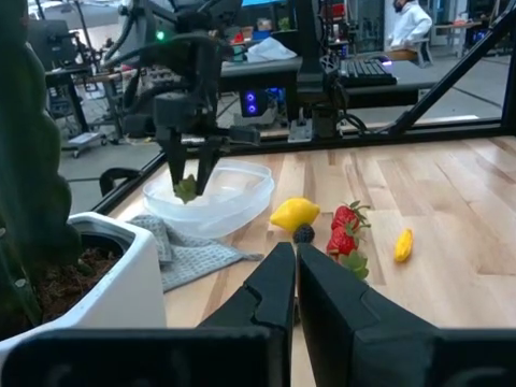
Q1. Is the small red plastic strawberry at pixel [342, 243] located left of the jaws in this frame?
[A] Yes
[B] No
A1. [B] No

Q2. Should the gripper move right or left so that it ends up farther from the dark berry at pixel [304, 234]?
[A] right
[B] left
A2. [B] left

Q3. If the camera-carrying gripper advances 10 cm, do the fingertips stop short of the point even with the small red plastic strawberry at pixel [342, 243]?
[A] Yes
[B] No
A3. [A] Yes

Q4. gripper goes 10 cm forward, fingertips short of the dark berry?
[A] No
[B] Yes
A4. [B] Yes

